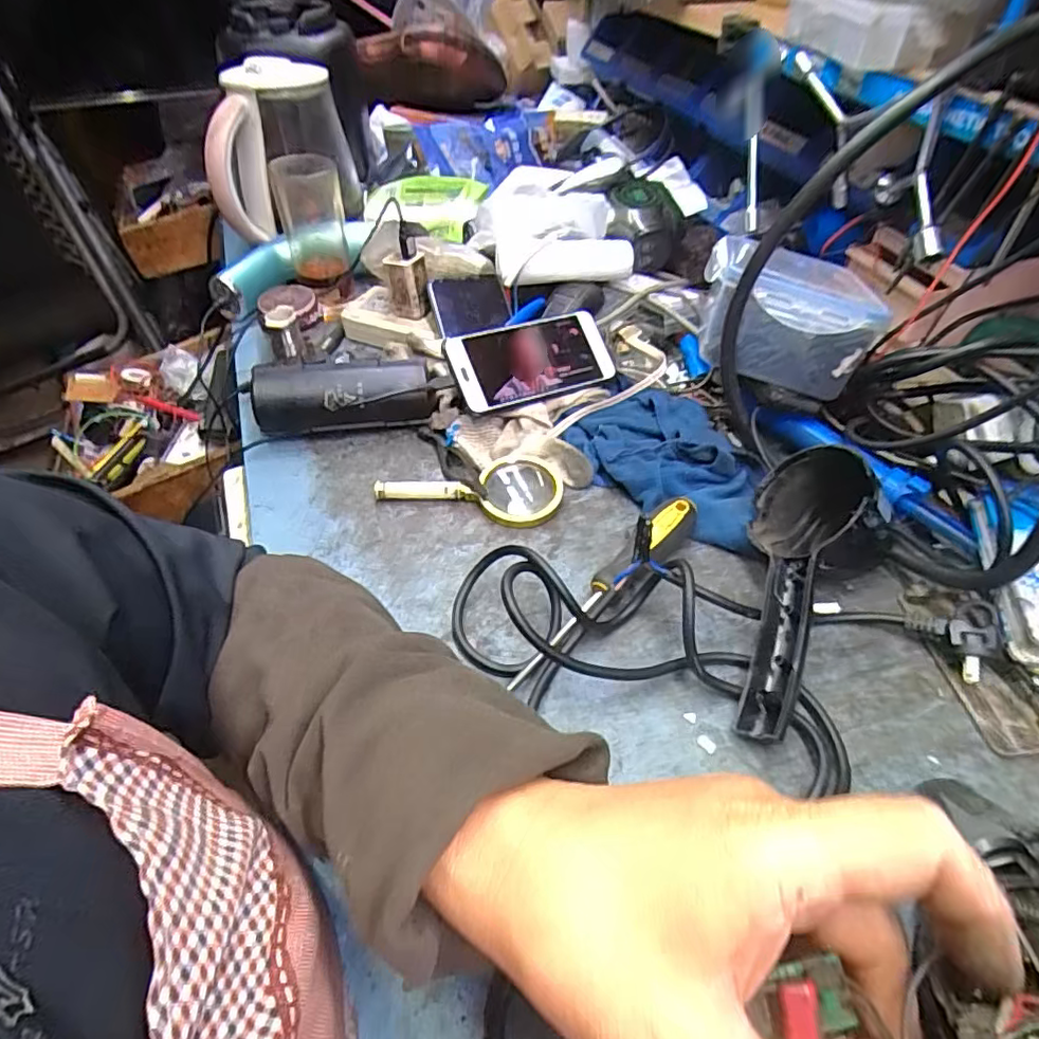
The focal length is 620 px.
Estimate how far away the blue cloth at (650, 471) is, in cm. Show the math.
Endpoints: (582, 420), (754, 551)
Actual size ~ 18.0 cm
Size in pixels = sqrt((754 - 582)**2 + (551 - 420)**2) = 216 px
Depth = focal length * actual size / size in pixels = 620 * 18.0 / 216 = 51.7 cm
